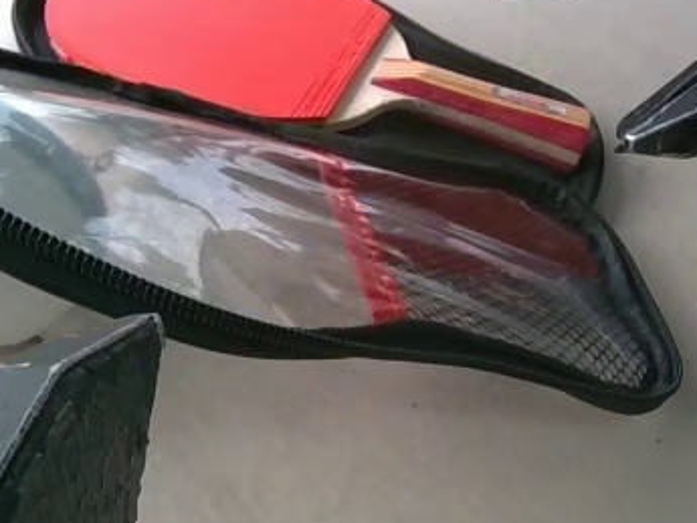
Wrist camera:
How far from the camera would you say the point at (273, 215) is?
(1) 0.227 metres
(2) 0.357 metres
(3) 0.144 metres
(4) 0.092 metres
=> (1)
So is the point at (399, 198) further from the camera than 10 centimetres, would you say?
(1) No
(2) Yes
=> (2)
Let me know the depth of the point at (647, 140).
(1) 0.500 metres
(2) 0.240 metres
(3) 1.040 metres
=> (2)
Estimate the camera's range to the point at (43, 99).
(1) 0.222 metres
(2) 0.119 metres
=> (1)
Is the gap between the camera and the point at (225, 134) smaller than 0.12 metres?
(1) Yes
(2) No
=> (2)
